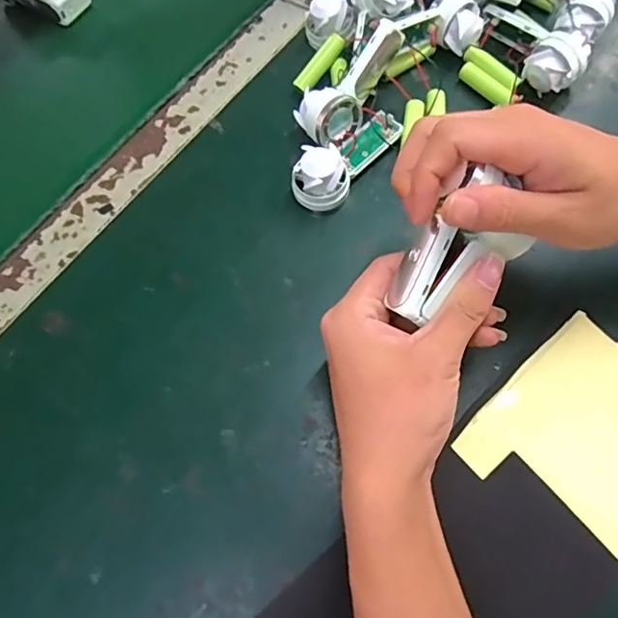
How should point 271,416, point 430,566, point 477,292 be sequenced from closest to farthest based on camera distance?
point 430,566 → point 477,292 → point 271,416

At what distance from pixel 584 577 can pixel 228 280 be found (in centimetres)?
26.8

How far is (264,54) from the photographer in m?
0.445

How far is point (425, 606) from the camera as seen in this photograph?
0.233 meters

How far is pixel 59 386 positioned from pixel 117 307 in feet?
0.200

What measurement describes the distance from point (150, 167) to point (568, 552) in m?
0.371

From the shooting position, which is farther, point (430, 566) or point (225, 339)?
point (225, 339)

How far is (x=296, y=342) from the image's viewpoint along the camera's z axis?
34.8cm

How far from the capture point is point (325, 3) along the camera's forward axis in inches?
15.97

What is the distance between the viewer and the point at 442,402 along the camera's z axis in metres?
0.256

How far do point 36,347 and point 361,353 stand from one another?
0.222 m

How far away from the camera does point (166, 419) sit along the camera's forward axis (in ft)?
1.105

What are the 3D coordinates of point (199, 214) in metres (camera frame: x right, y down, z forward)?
(-0.078, -0.068, 0.389)

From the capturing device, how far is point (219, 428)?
1.088 feet

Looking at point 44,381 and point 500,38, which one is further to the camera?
point 500,38

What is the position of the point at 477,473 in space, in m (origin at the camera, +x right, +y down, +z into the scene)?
(0.096, 0.093, 0.305)

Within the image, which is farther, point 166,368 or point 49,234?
point 49,234

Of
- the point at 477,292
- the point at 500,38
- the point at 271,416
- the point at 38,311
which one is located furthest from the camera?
the point at 500,38

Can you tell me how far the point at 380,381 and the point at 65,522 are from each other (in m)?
0.207

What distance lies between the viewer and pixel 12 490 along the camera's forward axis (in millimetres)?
330

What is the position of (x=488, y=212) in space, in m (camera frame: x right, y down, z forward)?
(0.084, -0.045, 0.250)

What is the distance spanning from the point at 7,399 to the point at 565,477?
1.111 feet

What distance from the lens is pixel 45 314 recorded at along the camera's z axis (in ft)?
1.202
